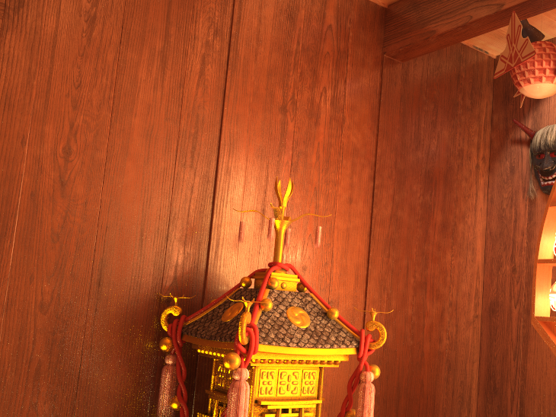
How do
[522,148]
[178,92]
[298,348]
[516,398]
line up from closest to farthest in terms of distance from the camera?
[298,348] → [178,92] → [516,398] → [522,148]

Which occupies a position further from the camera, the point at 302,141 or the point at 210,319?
the point at 302,141

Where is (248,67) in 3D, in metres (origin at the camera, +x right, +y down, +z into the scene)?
(-0.12, -0.57, 2.79)

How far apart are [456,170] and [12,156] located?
212 centimetres

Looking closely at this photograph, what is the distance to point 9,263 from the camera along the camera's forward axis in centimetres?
225

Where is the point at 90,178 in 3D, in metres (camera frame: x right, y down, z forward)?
(-0.64, -0.10, 2.42)

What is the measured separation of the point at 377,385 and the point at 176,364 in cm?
105

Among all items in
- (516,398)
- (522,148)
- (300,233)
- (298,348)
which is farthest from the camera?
(522,148)

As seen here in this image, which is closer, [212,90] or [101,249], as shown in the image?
[101,249]

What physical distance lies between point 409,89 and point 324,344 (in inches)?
62.0

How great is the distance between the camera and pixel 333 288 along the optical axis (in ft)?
9.68

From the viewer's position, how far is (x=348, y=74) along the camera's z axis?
3.09 metres

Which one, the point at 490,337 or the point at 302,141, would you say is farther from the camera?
the point at 490,337

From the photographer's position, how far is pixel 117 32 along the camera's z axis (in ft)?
8.26

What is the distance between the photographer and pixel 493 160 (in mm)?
3571

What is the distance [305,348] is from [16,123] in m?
1.18

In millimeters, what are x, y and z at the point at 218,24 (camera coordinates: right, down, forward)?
(-233, -729, 2743)

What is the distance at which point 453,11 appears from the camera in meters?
2.86

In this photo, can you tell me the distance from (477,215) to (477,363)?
78cm

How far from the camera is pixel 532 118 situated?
340cm

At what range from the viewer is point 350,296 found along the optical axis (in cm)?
300

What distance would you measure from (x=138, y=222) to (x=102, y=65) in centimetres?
57

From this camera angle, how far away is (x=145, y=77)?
256cm
